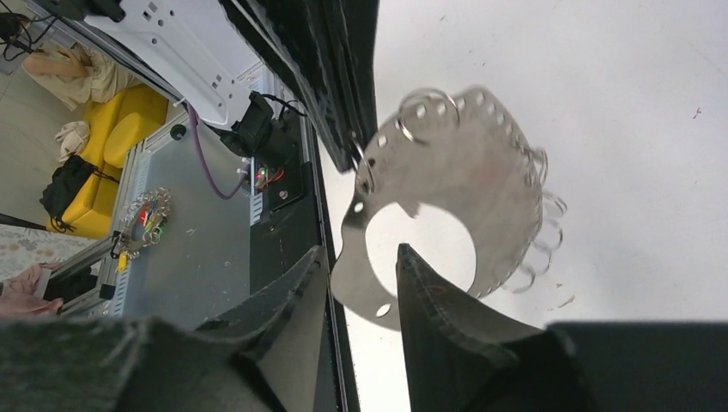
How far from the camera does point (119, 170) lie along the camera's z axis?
2262 millimetres

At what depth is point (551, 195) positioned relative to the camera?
1.247 feet

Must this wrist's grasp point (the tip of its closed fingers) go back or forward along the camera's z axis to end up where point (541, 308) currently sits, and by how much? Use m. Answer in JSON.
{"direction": "forward", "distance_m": 0.194}

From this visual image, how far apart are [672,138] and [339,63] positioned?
0.38 metres

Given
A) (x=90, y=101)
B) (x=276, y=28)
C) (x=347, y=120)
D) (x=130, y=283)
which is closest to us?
(x=276, y=28)

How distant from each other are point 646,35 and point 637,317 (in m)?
0.30

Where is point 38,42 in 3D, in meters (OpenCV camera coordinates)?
(-0.595, -0.304, 0.670)

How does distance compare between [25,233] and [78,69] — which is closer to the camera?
[25,233]

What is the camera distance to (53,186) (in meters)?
2.18

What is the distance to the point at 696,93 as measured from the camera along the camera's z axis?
351 millimetres

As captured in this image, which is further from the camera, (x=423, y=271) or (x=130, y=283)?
(x=130, y=283)

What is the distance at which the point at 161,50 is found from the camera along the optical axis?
1.353ft

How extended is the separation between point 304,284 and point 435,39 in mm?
550

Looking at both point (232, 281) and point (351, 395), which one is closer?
point (351, 395)

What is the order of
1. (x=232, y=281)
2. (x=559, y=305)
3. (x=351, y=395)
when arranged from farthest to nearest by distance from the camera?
(x=232, y=281) → (x=351, y=395) → (x=559, y=305)

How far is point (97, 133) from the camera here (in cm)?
237.1

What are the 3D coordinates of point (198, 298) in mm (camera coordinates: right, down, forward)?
(-269, 145, 598)

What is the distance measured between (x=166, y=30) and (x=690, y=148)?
0.54m

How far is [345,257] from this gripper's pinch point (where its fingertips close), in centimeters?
1.5

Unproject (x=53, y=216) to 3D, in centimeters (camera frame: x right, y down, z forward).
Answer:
(-183.4, 4.5, 216.2)

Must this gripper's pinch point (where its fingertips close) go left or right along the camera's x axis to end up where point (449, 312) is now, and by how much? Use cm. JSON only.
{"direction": "right", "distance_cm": 2.0}

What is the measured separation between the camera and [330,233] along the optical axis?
1.677ft

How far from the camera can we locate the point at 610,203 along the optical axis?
349mm

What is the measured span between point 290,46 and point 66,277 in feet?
3.37

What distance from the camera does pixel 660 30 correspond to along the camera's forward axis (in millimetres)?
391

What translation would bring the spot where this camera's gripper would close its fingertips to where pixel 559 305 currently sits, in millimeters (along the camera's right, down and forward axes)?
(180, 70, 188)

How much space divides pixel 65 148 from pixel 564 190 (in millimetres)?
2923
